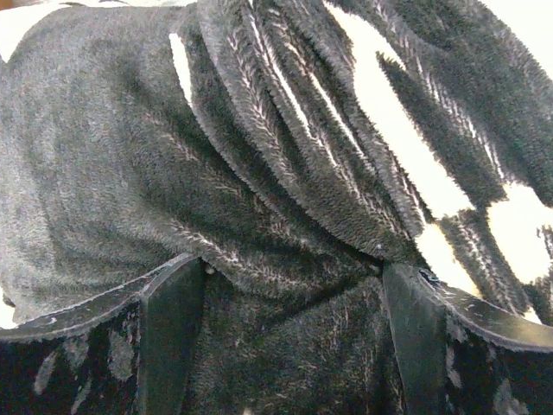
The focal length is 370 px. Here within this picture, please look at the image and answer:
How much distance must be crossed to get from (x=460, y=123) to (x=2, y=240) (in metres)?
0.174

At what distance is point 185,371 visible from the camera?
12.1 cm

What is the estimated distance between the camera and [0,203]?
0.157 metres

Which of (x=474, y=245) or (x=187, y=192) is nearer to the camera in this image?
(x=474, y=245)

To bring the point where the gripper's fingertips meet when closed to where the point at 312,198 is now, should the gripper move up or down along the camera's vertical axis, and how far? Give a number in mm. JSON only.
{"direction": "up", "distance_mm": 21}

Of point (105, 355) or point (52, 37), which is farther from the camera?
point (52, 37)

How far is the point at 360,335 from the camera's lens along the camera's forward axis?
12.4 cm

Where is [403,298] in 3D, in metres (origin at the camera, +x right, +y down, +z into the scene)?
(0.039, 0.028, 0.110)

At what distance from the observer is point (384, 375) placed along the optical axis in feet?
0.402

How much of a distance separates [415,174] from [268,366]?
79 mm

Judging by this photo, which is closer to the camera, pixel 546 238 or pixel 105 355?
pixel 105 355

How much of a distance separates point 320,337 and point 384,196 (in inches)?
2.05

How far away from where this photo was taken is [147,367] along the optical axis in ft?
0.308

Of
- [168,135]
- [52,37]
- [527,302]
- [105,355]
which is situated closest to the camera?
[105,355]

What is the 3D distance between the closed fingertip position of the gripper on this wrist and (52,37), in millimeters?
127

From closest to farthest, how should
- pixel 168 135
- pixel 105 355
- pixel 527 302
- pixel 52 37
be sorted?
pixel 105 355 → pixel 527 302 → pixel 168 135 → pixel 52 37

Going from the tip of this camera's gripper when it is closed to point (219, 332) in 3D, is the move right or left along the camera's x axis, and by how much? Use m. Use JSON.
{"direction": "left", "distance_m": 0.027}

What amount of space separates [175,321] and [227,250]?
1.05 inches

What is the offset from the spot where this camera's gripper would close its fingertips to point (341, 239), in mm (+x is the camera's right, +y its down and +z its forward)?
(13, -8, -31)

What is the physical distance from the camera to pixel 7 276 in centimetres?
15.6

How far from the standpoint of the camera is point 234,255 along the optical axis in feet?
0.407

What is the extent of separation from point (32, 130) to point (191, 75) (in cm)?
7.0

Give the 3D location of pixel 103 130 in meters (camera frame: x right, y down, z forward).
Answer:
(-0.059, -0.026, 0.133)

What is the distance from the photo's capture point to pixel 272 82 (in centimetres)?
11.0

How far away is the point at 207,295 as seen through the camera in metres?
0.134

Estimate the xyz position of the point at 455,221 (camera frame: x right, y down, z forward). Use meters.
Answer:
(0.052, 0.004, 0.103)
